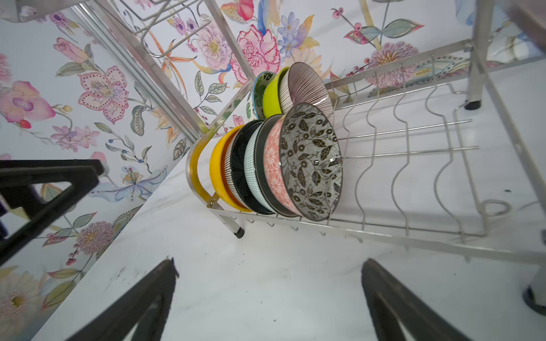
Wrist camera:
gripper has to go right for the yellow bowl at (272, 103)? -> yes
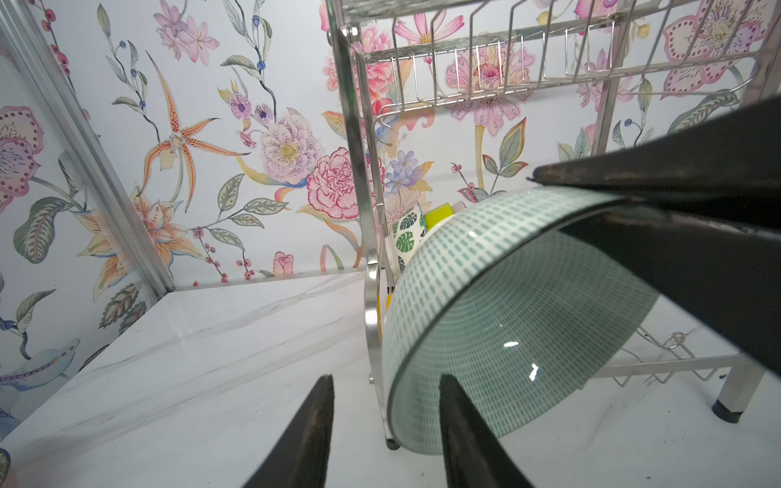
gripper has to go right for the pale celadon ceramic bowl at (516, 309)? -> yes
